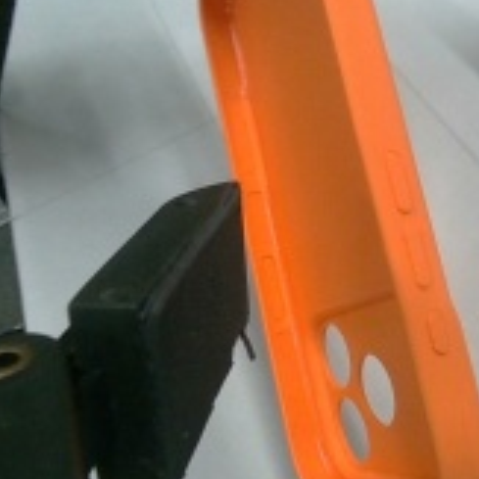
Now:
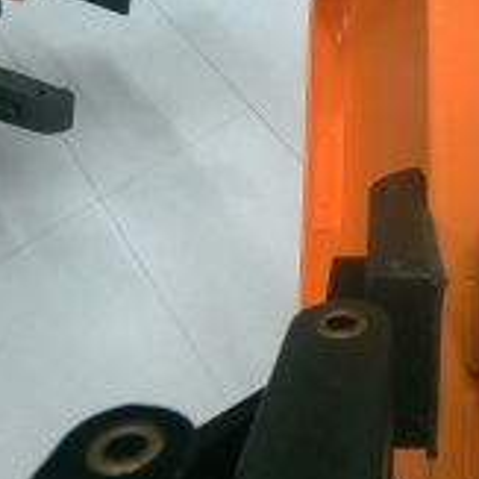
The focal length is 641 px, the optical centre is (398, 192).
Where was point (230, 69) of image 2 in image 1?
hidden
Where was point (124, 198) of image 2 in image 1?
hidden
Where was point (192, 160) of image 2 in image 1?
hidden
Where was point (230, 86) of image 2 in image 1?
hidden
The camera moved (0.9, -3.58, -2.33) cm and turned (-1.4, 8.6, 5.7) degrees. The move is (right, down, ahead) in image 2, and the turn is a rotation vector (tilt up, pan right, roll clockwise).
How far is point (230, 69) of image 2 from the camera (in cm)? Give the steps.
Same point in image 1: hidden, so can't triangulate
Depth by eye ≈ 37.8 cm
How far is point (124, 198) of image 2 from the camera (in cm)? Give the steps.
Same point in image 1: hidden, so can't triangulate
Depth by eye ≈ 33.0 cm
